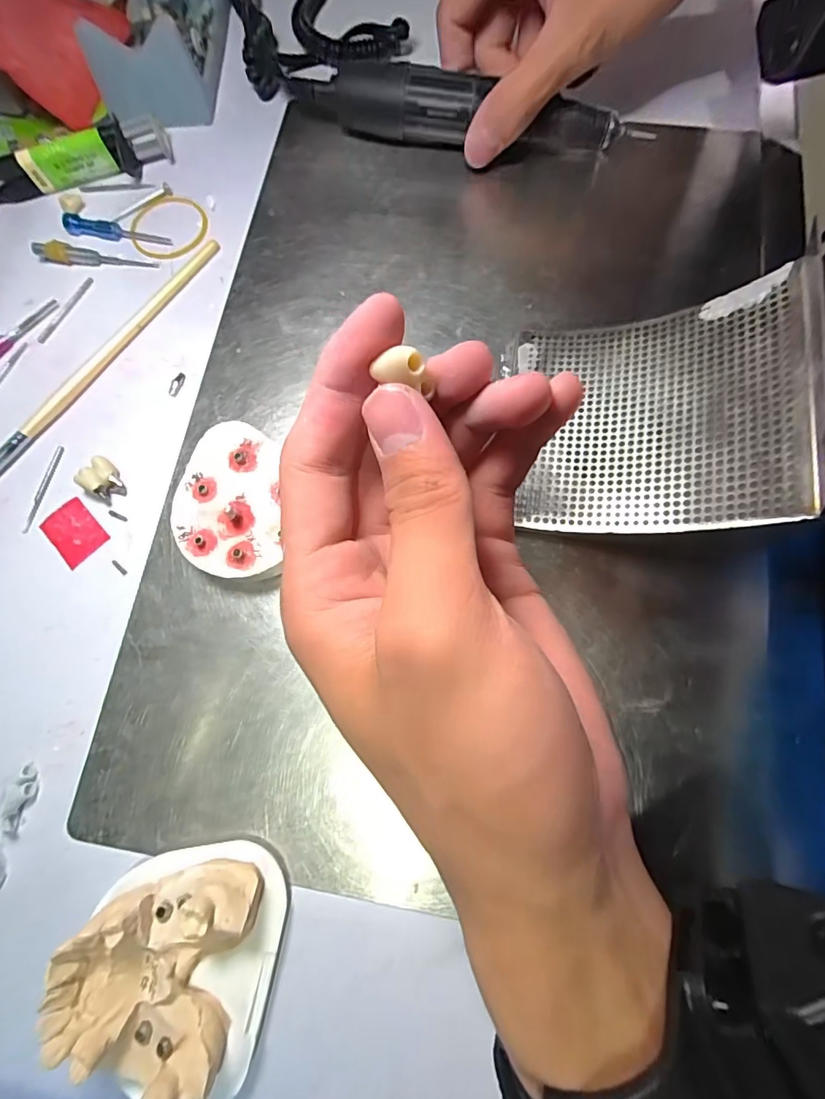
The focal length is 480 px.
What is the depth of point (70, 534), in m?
0.21
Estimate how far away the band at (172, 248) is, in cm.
25.6
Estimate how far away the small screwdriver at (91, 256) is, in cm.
24.8
